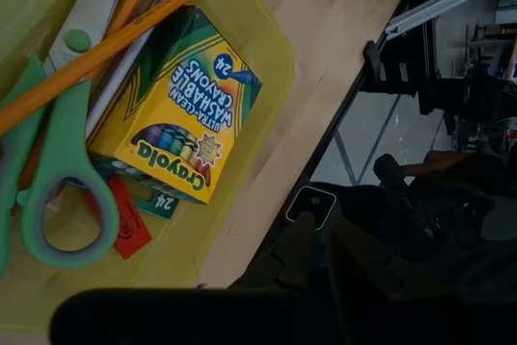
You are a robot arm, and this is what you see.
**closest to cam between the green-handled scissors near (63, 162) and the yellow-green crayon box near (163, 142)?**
green-handled scissors

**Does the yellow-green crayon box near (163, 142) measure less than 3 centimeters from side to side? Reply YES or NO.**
NO

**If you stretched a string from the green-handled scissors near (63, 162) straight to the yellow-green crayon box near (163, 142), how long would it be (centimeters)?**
4.7

